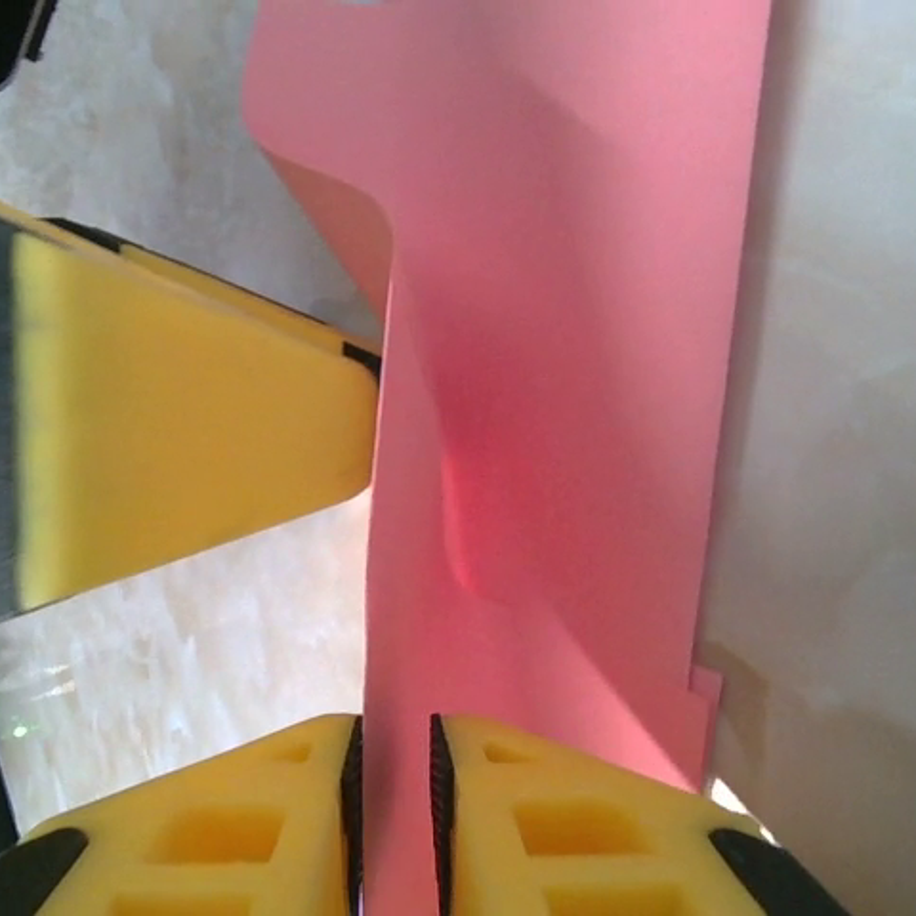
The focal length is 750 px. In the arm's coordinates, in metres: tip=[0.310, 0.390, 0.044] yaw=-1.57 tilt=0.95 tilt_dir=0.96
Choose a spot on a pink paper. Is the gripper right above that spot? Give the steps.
Pink paper: pixel (520, 170)
Going straight down, the gripper lands at: (400, 749)
Error right in the image ~ -0.003 m
Error up in the image ~ 0.082 m
Image right, in the arm's axes = (cos(yaw), sin(yaw)) = (cos(-1.57), sin(-1.57)) = (0.001, -1.000)
Image up, in the arm's axes = (-sin(yaw), cos(yaw)) = (1.000, 0.001)
Move = error right * image right + error up * image up = -0.003 * (0.001, -1.000) + 0.082 * (1.000, 0.001) = (0.082, 0.003) m
Target = tip + move = (0.310, 0.390) + (0.082, 0.003) = (0.392, 0.393) m
Distance to move = sqrt(0.082**2 + 0.003**2) = 0.082 m
Lined up (within 0.02 m)? 0.082 >= 0.02, so no
